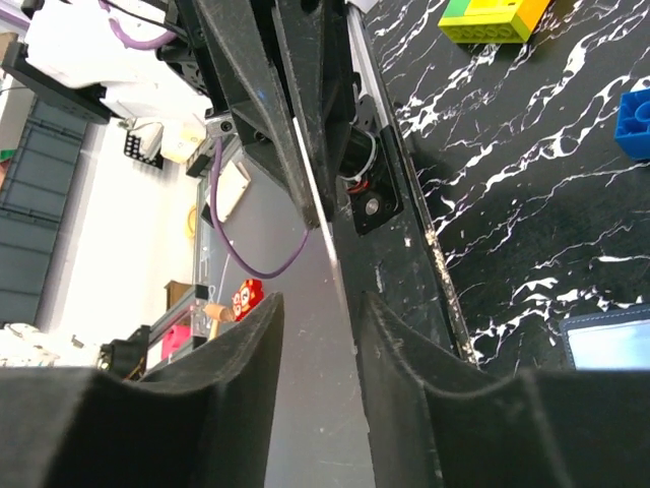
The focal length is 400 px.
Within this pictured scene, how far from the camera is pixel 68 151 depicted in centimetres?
240.2

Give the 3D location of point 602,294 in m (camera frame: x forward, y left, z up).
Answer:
(0.277, -0.195, -0.032)

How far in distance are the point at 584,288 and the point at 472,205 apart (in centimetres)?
12.4

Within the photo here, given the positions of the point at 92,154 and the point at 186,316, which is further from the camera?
the point at 92,154

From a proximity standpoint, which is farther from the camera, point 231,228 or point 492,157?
point 231,228

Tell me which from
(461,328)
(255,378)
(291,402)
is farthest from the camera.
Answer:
(291,402)

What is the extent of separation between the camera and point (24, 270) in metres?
1.994

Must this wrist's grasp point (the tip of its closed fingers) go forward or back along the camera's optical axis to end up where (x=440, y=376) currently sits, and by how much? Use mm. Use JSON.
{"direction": "back", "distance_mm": 76}

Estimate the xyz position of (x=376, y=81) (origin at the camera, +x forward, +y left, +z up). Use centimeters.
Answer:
(54.0, -6.9, 22.6)

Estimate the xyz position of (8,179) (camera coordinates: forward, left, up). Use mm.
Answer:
(2112, 1701, 368)

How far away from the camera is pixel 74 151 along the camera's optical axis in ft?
7.949

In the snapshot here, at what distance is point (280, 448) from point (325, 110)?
466 mm

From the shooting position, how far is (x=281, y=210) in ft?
2.172

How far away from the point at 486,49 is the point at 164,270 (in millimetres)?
2278

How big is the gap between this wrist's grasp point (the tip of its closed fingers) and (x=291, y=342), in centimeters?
41.3

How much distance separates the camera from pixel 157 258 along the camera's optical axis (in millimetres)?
2366

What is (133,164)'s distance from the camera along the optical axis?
99.77 inches

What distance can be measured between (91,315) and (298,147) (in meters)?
2.296

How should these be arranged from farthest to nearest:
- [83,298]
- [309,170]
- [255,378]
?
[83,298], [309,170], [255,378]

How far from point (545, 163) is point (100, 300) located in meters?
2.279

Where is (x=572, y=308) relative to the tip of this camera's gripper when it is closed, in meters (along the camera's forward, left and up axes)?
(0.141, -0.183, -0.025)

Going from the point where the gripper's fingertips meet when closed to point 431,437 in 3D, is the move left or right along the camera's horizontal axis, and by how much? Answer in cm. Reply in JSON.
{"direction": "right", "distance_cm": 1.6}

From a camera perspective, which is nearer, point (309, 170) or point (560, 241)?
point (309, 170)

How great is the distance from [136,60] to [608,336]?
41.8 cm

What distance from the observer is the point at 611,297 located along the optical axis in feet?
0.893

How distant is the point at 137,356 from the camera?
94.7 cm

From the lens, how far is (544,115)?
0.344 meters
